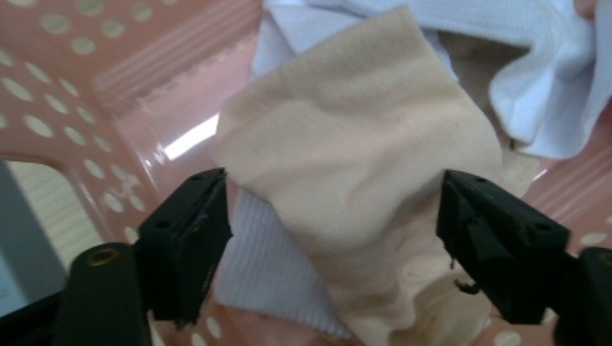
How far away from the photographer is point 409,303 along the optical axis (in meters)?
0.121

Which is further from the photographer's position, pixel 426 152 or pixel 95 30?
pixel 95 30

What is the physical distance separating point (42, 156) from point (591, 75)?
21.1 cm

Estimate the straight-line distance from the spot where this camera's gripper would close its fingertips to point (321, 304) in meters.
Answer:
0.047

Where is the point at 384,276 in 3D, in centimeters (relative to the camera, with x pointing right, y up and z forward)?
(2.6, -3.4, 10.4)

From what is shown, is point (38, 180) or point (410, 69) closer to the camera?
point (410, 69)

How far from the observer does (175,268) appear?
0.211 feet

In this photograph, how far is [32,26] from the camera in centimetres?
11.9

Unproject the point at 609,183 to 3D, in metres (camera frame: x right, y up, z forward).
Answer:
(0.150, -0.005, 0.154)

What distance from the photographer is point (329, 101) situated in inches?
4.36

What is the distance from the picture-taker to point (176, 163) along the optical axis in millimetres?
155

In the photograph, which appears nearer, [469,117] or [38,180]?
[469,117]

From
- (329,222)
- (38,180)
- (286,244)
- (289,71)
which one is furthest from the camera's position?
(38,180)

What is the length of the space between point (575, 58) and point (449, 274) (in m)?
0.110

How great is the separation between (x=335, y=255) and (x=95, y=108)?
133mm

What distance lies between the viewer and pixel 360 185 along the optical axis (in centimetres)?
9.8

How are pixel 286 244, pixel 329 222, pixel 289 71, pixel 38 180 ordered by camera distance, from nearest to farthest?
1. pixel 329 222
2. pixel 289 71
3. pixel 286 244
4. pixel 38 180

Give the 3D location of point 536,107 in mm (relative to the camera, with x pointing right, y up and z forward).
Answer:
(95, 27, 128)

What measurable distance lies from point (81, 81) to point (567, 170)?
241mm

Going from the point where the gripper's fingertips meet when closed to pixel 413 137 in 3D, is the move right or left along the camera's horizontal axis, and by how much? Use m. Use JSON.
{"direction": "right", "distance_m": 0.027}

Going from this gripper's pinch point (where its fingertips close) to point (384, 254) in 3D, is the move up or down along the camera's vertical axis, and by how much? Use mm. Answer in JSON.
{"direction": "down", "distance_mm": 18}

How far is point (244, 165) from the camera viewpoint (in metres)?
0.101

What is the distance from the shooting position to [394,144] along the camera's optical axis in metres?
0.107

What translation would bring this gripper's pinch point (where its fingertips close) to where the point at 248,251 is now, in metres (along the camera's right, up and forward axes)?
(-0.035, -0.027, 0.025)

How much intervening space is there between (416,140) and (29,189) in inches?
7.18

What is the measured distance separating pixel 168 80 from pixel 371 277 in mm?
136

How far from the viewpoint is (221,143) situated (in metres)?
0.114
